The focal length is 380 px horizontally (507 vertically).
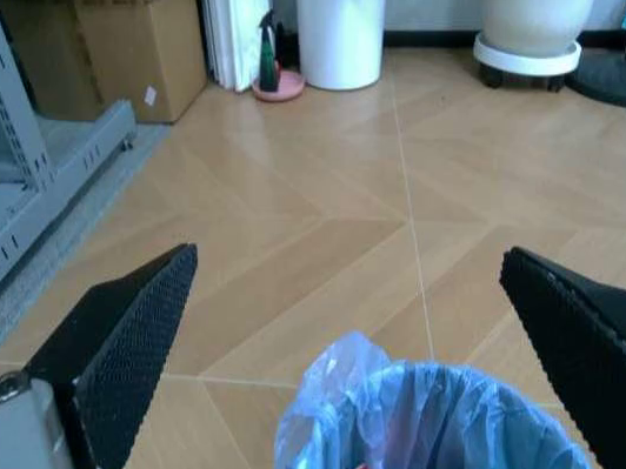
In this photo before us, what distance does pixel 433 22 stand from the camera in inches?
73.87

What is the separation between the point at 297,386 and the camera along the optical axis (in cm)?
64.2

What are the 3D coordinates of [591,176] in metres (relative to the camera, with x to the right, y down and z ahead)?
(0.771, -0.119, 1.043)

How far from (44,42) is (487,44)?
1.608 m

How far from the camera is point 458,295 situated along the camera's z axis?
0.758 metres

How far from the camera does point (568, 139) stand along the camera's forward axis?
47.30 inches

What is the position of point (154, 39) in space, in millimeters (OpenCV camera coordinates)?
(-503, -465, 1237)

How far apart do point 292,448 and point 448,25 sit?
191.9 cm

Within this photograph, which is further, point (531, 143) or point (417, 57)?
point (417, 57)

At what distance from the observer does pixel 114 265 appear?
2.874ft

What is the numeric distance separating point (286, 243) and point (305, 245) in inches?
1.76

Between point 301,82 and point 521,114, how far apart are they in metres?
0.816

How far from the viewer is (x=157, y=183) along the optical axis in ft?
3.629

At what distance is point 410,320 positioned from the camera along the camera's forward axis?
0.722m

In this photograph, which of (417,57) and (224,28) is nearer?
(224,28)

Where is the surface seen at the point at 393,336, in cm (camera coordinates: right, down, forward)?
(14.9, 14.2, 69.7)

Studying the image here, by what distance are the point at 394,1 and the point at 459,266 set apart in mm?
1380

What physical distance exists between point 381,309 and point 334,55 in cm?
97.0

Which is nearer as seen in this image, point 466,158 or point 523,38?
point 466,158

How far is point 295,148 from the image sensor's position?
1212 millimetres

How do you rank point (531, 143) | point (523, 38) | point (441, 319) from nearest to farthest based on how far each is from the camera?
point (441, 319) < point (531, 143) < point (523, 38)

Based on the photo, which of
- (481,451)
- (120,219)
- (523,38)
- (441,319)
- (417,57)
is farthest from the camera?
(417,57)

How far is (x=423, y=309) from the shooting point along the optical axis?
73.9cm
